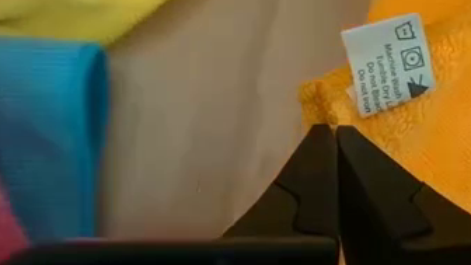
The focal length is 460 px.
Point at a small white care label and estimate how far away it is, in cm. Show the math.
Location: (387, 63)
Edge pixels: (352, 73), (429, 54)
Apparent size = √((429 − 352)² + (73 − 54)²) = 79 px
Physical size ≈ 2.3 cm
Distance from the camera = focal length × physical size / apparent size = 460 × 2.3 / 79 = 13.4 cm
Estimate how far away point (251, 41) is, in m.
0.190
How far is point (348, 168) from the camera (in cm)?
8.4
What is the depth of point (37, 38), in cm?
16.6
